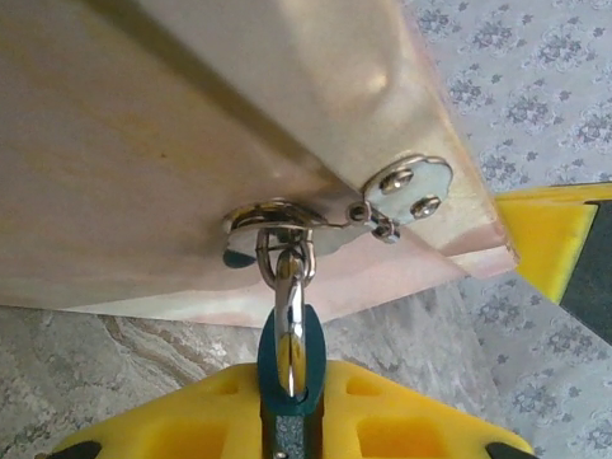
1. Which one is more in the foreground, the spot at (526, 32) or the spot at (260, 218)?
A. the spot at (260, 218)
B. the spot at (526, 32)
A
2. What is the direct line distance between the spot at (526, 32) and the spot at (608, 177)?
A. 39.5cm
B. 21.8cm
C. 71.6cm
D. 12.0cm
B
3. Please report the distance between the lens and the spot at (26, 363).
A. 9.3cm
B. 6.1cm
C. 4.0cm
A
